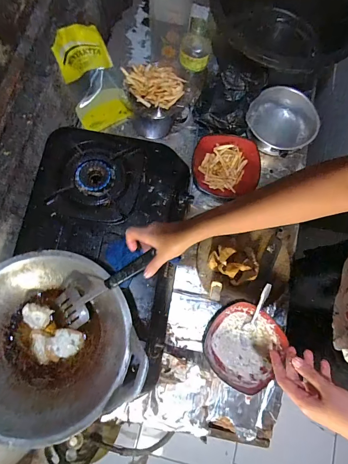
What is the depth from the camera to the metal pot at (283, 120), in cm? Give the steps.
Edge pixels: (245, 120), (320, 120)
Physical size across the line of sight: about 21.5 cm
Size in pixels = 320 - 245 = 75 px
Focal length: about 290 px
Depth = focal length * physical size / size in pixels = 290 * 21.5 / 75 = 83.1 cm
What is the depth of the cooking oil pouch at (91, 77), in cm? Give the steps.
Edge pixels: (66, 26), (109, 127)
Physical size across the line of sight: about 30.7 cm
Size in pixels = sqrt((109 - 66)^2 + (127 - 26)^2) = 110 px
Depth = focal length * physical size / size in pixels = 290 * 30.7 / 110 = 80.9 cm
